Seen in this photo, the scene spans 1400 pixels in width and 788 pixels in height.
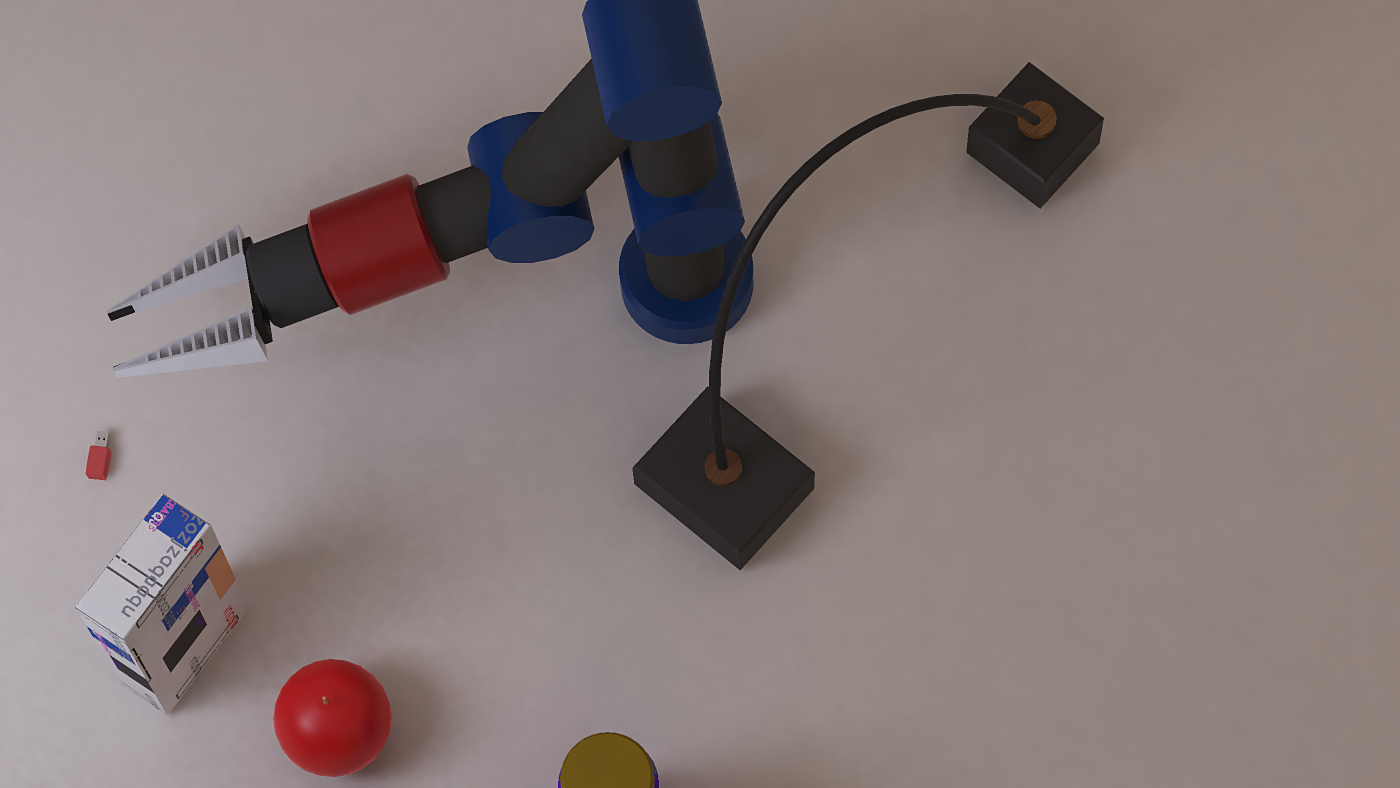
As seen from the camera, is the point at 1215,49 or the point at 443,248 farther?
the point at 1215,49

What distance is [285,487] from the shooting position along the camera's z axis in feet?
8.236

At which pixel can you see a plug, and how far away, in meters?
(99, 457), 2.508 meters

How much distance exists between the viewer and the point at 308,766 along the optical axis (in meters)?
2.395

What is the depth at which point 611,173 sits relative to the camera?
2.588 metres

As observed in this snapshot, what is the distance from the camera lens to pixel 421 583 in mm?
2483

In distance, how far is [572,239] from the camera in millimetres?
2423

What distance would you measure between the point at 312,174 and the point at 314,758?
44.2cm

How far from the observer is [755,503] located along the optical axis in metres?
2.459

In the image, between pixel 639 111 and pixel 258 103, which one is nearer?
pixel 639 111

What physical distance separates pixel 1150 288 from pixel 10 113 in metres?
0.812

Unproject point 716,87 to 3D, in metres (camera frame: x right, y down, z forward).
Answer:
(0.010, -0.183, 2.204)

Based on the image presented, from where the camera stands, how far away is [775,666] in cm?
245.6

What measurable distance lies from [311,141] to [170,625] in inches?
16.23

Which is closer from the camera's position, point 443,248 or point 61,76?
point 443,248

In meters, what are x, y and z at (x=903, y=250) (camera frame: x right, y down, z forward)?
(0.141, -0.099, 2.561)

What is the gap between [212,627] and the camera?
2435mm

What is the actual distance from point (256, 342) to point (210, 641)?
0.210 m
